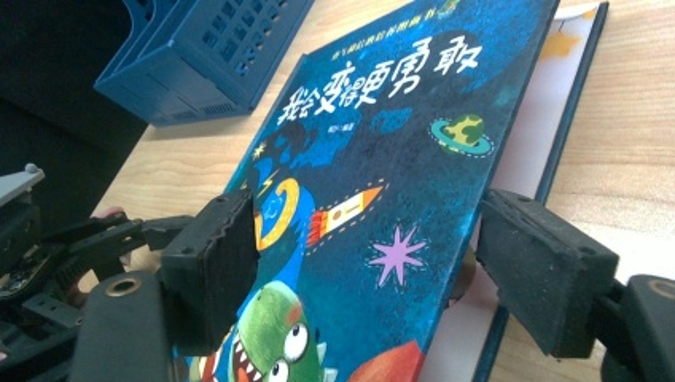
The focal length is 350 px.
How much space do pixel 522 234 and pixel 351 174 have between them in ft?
0.323

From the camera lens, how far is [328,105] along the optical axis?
220 mm

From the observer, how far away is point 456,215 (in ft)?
0.311

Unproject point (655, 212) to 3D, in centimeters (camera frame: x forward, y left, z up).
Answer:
(11.3, -10.4, -0.7)

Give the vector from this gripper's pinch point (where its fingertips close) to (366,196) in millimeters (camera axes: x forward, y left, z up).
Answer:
(32, -4, 4)

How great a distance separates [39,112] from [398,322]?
1.223 meters

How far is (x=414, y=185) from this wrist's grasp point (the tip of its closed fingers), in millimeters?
22

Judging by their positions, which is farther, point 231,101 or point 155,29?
point 155,29

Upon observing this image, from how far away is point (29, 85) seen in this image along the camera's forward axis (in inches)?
36.58

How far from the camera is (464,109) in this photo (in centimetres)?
12.7

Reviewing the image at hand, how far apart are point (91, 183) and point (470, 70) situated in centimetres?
119.3

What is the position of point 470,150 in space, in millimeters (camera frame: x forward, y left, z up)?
(107, -41, 12)

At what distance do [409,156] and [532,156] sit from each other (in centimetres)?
5.5

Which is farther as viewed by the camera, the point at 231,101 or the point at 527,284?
the point at 231,101

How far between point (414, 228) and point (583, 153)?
0.083m

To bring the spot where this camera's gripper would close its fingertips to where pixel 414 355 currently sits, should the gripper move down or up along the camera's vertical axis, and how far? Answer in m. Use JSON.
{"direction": "down", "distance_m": 0.032}

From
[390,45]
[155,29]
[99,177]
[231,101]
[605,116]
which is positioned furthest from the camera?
[99,177]

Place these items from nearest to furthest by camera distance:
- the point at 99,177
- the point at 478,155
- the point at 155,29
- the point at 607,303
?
the point at 607,303 < the point at 478,155 < the point at 155,29 < the point at 99,177

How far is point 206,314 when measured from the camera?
0.226 feet

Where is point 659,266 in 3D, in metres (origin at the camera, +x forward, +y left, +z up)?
(0.106, -0.100, -0.023)

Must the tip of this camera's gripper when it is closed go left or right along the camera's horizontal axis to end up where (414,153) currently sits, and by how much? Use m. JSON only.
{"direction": "right", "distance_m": 0.022}

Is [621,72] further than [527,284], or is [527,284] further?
[621,72]

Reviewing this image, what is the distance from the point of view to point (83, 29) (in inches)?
39.40

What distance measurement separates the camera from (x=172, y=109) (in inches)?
15.80

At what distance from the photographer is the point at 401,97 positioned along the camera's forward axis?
0.567ft

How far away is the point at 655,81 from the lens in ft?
0.429

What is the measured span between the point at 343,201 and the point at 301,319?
2.23 inches
